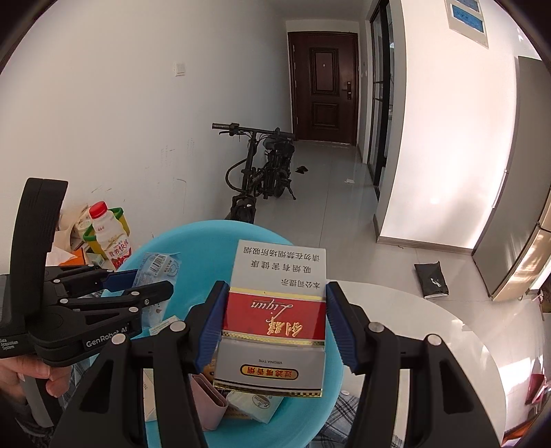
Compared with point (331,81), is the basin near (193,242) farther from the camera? Nope
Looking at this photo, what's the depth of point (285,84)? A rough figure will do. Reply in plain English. Estimated at 287cm.
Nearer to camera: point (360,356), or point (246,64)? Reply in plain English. Going with point (360,356).
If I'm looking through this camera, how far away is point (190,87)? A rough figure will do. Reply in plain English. Around 101cm.
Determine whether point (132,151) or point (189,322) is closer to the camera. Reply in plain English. Point (189,322) is nearer the lens.
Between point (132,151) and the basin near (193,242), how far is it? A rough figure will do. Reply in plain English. That's roughly 82cm.
